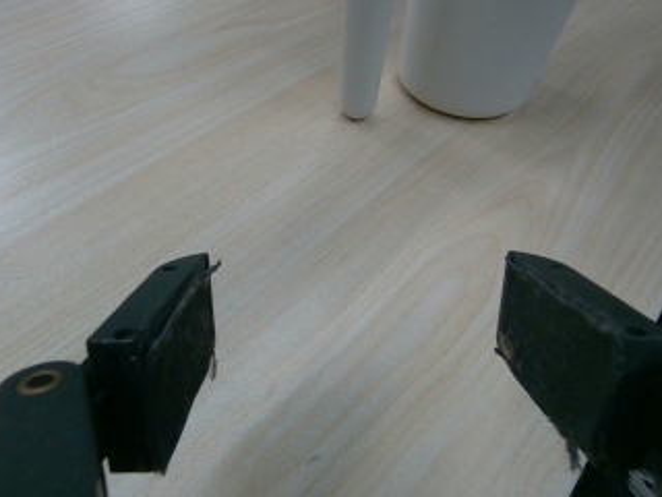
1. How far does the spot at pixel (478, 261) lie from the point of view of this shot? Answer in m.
0.18
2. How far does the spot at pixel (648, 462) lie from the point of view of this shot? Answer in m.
0.07
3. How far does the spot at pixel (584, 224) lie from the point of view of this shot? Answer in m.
0.19
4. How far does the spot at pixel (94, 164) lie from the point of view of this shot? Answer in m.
0.19
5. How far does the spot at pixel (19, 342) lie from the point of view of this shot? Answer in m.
0.14
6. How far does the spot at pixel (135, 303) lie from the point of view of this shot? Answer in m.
0.08
